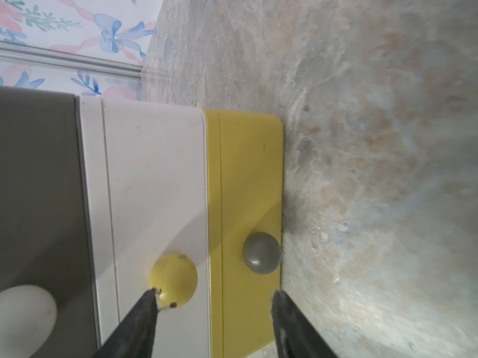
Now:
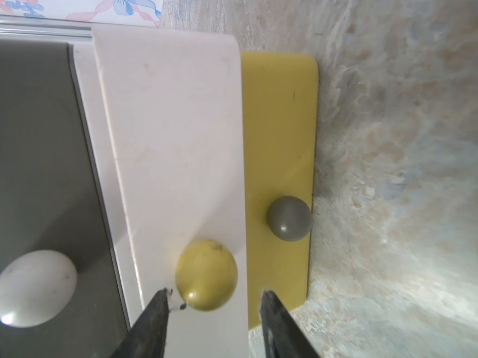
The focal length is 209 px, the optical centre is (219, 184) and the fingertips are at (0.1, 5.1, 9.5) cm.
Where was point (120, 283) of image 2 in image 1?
[98, 319]
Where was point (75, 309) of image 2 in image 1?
[54, 350]
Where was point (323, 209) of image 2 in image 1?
[288, 249]
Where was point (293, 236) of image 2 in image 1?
[265, 269]
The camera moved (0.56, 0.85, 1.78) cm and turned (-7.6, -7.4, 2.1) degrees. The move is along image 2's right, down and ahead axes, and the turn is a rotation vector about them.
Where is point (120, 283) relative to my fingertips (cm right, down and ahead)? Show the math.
Match in image 1: (98, 319)
Lens distortion: small, but non-square pixels can throw off triangulation
Estimated depth ~ 12.0 cm
Right of the camera ~ -5.6 cm
Down from the camera ~ 5.3 cm
Offset = (right, down, depth) - fingertips = (-5.6, 5.3, 12.0) - (0.1, 5.1, 9.5) = (-5.7, 0.2, 2.5) cm
Would closing now pinch that exact spot? no
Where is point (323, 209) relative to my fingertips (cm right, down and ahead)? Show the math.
Match in image 1: (288, 249)
Lens distortion: small, but non-square pixels can throw off triangulation
Estimated depth ~ 15.9 cm
Right of the camera = (x - centre x) * depth / focal length = (323 - 219) * 15.9 / 209 = 7.9 cm
Down from the camera = (y - centre y) * depth / focal length = (209 - 184) * 15.9 / 209 = 1.9 cm
Offset = (right, down, depth) - fingertips = (7.9, 1.9, 15.9) - (0.1, 5.1, 9.5) = (7.8, -3.2, 6.4) cm
Would closing now pinch that exact spot? no
